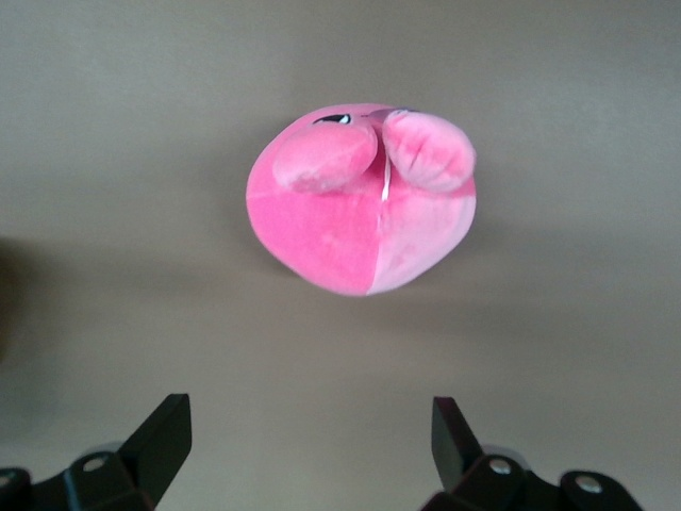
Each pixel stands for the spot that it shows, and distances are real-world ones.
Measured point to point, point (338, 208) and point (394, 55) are 0.19 m apart.
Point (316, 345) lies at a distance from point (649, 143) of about 0.39 m.
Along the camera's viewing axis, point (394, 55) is 0.37 m out.
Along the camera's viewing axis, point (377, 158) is 0.24 m out.
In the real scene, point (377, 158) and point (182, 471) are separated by 0.46 m, point to point.
